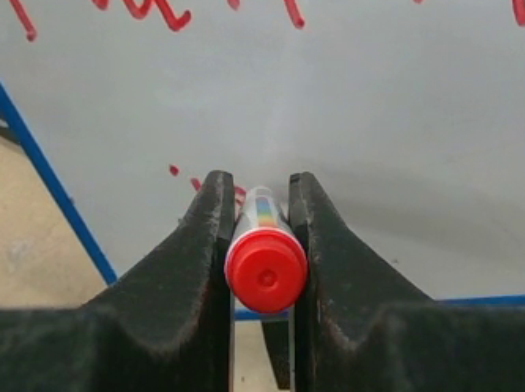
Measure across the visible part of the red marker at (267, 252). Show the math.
Actual size: about 1.1 cm
Endpoints: (233, 241), (307, 265)
Apparent size = sqrt((307 - 233)^2 + (265 - 241)^2) = 78 px
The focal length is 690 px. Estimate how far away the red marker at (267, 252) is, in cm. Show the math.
Distance = focal length * actual size / apparent size = 690 * 1.1 / 78 = 9.7 cm
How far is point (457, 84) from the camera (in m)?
0.185
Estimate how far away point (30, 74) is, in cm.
20.5
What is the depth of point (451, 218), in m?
0.214
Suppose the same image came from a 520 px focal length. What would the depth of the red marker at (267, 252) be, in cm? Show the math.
Distance = focal length * actual size / apparent size = 520 * 1.1 / 78 = 7.3 cm
